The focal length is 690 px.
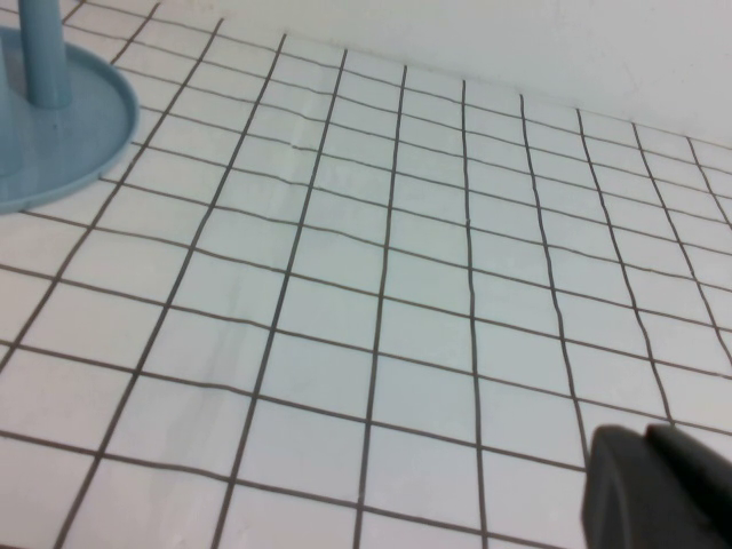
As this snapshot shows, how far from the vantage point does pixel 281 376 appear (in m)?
0.300

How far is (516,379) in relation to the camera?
333mm

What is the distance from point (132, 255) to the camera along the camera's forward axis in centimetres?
32.9

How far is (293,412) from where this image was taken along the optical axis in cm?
28.9

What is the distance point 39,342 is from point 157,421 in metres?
0.061

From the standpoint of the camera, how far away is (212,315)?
1.035 feet

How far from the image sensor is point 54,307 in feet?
0.978

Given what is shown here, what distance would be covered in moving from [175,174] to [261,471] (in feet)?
0.606

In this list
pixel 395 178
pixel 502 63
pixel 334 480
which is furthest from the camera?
pixel 502 63

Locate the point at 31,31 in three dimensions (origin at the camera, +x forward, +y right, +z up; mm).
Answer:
(357, -169, 132)

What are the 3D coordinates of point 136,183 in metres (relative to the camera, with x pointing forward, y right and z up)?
(0.366, -0.119, 0.056)

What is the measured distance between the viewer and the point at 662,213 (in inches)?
18.65

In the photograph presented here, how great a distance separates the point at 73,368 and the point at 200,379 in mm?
49

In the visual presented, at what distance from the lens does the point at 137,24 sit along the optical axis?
48.3cm

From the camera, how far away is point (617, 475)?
0.099m

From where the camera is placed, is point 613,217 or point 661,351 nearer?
point 661,351

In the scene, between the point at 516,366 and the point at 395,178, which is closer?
the point at 516,366

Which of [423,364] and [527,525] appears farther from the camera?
[423,364]

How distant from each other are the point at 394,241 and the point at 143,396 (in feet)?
0.537

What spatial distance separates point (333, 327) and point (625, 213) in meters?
0.240

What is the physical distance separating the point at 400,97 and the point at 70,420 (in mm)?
331

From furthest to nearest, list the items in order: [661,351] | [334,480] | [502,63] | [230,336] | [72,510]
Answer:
[502,63]
[661,351]
[230,336]
[334,480]
[72,510]

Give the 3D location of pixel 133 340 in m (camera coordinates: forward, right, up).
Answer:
(0.296, -0.098, -0.022)
